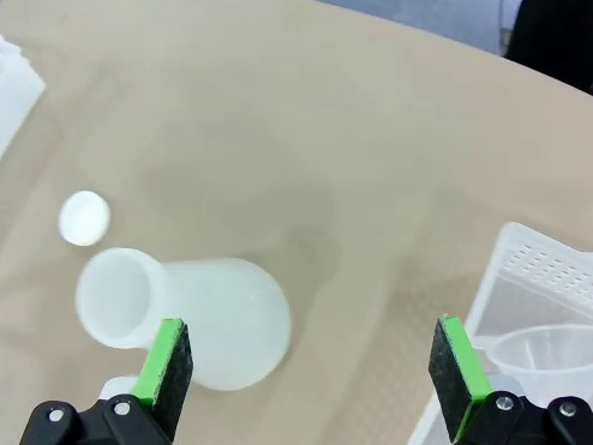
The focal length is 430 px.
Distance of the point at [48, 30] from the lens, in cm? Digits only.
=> 50.8
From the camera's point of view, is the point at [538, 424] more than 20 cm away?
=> No
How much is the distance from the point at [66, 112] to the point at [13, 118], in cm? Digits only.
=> 7.8
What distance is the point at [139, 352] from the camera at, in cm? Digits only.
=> 35.4
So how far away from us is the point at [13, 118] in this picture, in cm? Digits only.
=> 44.3
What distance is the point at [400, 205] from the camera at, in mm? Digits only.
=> 347
